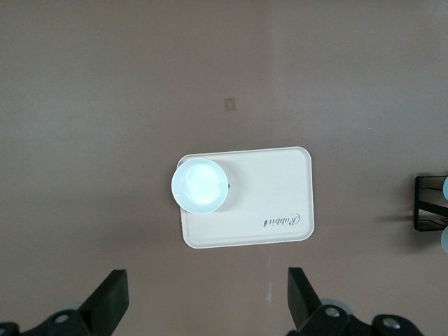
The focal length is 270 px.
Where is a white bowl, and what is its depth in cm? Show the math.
Position in the image: (199, 183)
Edge pixels: (171, 186), (227, 186)
Size in the image = 227 - 171 = 56 px
Actual size ≈ 11.9 cm
Distance from the camera = focal length * actual size / size in the image = 270 * 11.9 / 56 = 57.4 cm
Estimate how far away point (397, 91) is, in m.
0.612
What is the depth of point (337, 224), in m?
0.637
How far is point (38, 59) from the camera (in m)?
0.595
